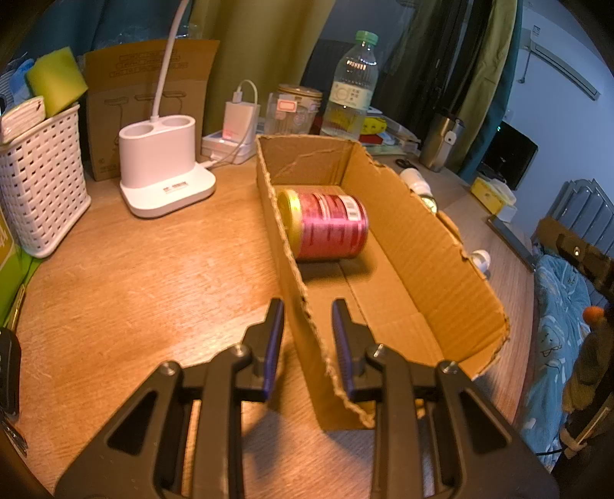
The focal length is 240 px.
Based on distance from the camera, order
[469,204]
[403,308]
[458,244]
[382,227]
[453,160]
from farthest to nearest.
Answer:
[453,160]
[469,204]
[382,227]
[403,308]
[458,244]

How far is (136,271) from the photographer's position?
0.491 feet

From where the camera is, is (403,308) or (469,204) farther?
(469,204)

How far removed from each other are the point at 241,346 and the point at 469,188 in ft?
2.317

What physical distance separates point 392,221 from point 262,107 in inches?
13.23

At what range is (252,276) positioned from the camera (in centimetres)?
17.8

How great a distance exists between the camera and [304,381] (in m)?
0.129

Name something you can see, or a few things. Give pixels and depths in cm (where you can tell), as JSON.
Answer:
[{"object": "red can", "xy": [326, 227], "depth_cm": 16.6}, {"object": "white basket", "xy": [38, 184]}, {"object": "open cardboard box", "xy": [422, 245], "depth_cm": 18.2}]

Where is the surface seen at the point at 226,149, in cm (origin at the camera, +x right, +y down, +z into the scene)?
(-10.7, -13.8, 29.3)

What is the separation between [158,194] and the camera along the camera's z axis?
201 mm

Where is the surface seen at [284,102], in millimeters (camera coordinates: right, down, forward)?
(-24, -180, 249)

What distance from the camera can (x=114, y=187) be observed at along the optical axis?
0.208 m

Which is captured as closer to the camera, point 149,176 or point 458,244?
point 458,244

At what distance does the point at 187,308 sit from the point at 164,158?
16.3 centimetres

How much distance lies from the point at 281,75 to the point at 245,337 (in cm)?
46.1

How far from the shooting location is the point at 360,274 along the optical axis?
20.1 centimetres

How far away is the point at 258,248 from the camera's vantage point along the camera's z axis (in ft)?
0.656

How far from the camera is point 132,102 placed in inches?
6.96
